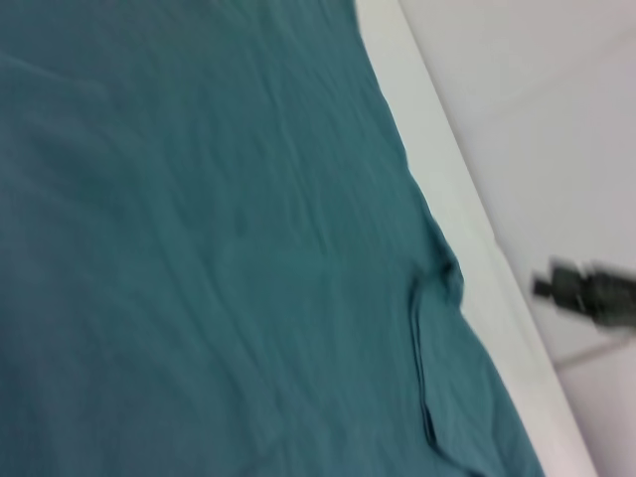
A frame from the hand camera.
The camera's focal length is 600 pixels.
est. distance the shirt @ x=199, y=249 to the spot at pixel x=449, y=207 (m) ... 0.500
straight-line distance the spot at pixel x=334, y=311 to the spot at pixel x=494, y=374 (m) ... 0.237
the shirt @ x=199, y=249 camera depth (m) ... 0.304
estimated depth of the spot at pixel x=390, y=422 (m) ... 0.382
